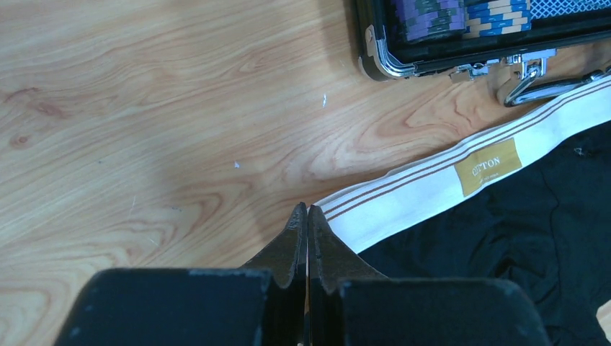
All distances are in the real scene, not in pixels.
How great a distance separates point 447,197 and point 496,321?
202 millimetres

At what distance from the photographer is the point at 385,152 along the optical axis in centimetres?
20.3

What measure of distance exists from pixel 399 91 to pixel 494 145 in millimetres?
83

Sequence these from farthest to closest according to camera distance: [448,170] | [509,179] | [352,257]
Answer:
[509,179], [448,170], [352,257]

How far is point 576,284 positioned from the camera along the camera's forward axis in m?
0.27

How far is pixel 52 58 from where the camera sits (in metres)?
0.15

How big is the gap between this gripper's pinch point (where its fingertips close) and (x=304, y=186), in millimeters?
44

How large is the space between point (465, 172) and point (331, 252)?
0.17 m

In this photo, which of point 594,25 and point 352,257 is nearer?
point 352,257

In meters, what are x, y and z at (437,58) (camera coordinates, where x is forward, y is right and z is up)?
(0.162, 0.066, 0.062)

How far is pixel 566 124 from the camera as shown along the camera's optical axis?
0.23 meters

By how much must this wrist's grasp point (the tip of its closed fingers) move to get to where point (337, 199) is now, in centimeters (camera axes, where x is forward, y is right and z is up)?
(4.2, 1.8, 0.3)

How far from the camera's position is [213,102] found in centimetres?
17.0

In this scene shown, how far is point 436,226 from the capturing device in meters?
0.23

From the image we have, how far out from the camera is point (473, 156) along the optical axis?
0.715 feet

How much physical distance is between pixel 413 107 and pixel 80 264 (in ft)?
0.70

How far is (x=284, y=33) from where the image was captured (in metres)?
0.17

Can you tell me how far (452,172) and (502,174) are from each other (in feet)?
0.15

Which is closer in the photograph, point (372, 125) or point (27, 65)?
point (27, 65)

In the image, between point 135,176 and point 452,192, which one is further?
point 452,192

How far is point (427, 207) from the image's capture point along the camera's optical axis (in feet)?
0.71

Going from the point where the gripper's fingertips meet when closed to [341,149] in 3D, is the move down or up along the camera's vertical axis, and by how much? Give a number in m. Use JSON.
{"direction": "up", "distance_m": 0.034}

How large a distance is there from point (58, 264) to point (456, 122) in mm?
253

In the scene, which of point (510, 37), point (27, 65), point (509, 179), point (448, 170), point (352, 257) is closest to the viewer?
point (352, 257)

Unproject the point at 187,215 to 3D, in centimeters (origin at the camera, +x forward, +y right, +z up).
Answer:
(17.5, -6.9, -2.2)

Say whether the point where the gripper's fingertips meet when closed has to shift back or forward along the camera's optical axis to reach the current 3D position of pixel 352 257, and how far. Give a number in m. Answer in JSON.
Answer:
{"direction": "back", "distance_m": 0.062}

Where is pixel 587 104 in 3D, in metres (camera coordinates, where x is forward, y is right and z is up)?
(0.232, 0.208, 0.054)
